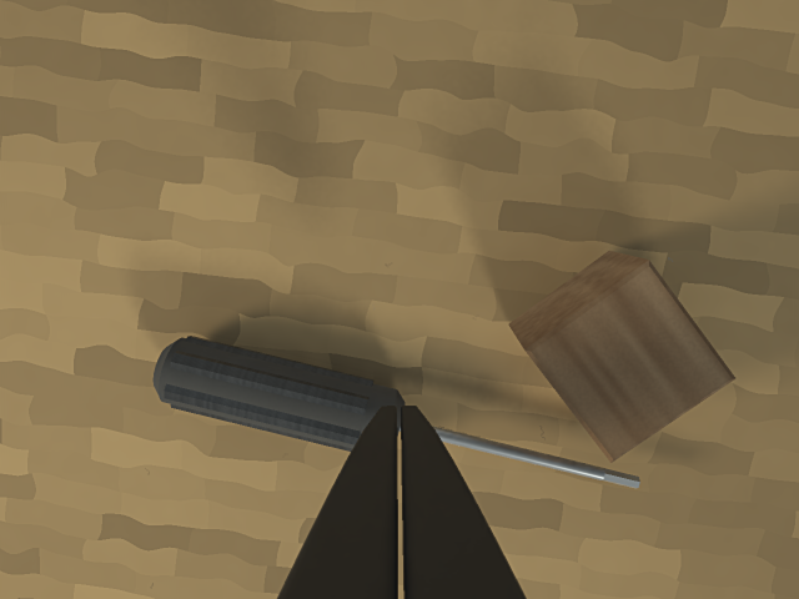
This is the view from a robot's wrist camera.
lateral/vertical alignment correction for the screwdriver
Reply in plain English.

Move the gripper 2.4 centimetres to the left and 0.1 centimetres up.

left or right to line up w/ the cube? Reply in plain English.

My answer: right.

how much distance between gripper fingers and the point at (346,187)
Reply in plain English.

I estimate 7.2 centimetres.

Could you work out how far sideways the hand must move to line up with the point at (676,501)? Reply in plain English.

For the point at (676,501): 8.1 centimetres to the right.

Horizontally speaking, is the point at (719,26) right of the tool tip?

yes

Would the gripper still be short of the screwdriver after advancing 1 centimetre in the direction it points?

yes

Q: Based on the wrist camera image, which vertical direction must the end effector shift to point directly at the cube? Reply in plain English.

Up, as the camera sees it.

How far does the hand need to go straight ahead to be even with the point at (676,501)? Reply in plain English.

Around 3.2 centimetres forward.

